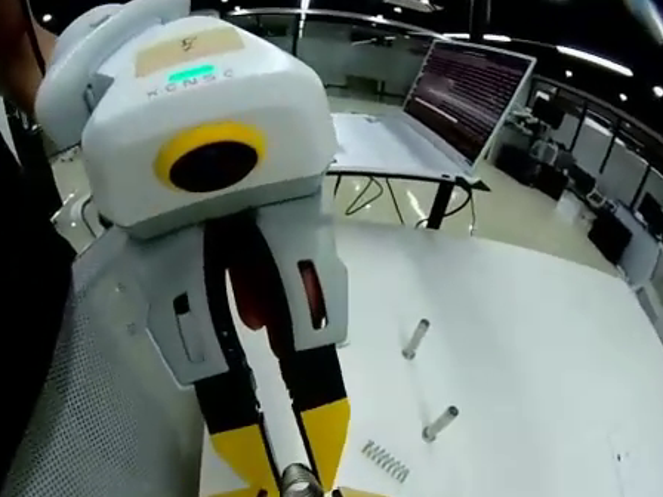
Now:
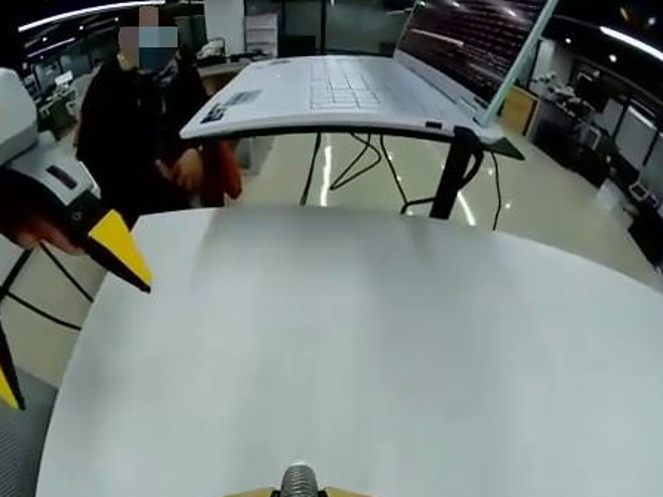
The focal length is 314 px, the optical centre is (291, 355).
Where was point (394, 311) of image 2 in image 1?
[428, 277]
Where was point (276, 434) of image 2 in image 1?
[389, 332]
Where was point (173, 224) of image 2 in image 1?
hidden
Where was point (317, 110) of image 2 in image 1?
[388, 164]
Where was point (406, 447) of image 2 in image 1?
[453, 337]
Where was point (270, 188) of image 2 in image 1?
hidden
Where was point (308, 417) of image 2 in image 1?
[402, 324]
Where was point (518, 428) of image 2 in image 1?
[507, 333]
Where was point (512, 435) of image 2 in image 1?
[505, 336]
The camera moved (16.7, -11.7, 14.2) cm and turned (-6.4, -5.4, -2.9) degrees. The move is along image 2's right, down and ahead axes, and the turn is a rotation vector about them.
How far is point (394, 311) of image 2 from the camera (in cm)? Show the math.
Match in image 1: (428, 277)
Lens distortion: too large to triangulate
Depth ≈ 26.1 cm
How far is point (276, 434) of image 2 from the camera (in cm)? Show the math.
Match in image 1: (389, 332)
Lens distortion: small
Corrected for the turn = (389, 332) rotated by (6.4, 5.4, 2.9) degrees = (426, 301)
Shift in x = 426 - 276 = 150 px
Pixels from centre = 426 - 291 = 135 px
Depth = (focal length × move right - pixels from centre × move ahead) / shift = (314 × 16.7 - 135 × 14.2) / 150 = (5243.8 - 1917) / 150 = 3326.8 / 150 = 22.2 cm
